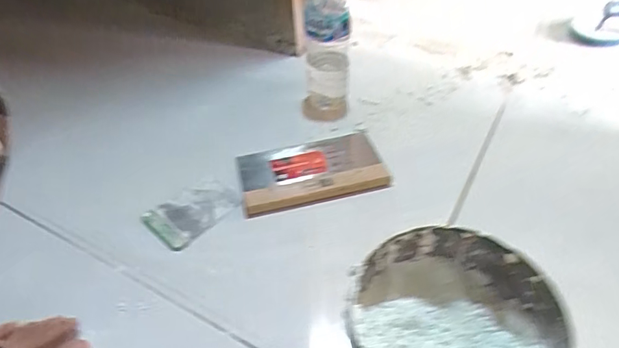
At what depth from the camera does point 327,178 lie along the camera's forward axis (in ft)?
2.04

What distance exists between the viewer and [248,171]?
64.5 cm

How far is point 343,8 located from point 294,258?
1.085ft

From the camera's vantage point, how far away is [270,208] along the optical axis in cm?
59.8

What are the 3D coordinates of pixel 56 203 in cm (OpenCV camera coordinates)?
(-47.1, 5.5, 84.8)

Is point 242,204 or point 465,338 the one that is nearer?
point 465,338

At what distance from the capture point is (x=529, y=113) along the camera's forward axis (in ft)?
2.24

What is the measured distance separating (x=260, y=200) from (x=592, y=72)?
0.60 meters

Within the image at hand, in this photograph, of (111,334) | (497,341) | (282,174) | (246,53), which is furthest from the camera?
(246,53)

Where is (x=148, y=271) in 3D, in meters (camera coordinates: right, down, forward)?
(-0.193, 0.117, 0.547)

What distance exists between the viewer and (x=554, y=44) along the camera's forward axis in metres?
0.83

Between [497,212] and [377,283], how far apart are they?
26.2 cm

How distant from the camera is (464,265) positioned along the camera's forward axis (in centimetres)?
39.3

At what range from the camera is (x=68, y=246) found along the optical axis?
58.4 centimetres

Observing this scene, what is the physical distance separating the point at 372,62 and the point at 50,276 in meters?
0.62

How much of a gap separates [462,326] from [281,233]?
250mm

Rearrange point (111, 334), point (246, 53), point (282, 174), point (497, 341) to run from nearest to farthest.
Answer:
point (497, 341), point (111, 334), point (282, 174), point (246, 53)

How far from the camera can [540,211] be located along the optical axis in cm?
55.6

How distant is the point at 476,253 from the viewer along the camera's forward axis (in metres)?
0.37

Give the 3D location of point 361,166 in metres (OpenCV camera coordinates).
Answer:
(0.072, -0.010, 0.635)

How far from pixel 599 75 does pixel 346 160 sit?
45.7 cm

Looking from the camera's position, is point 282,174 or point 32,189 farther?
point 32,189

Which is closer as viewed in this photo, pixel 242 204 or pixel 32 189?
pixel 242 204
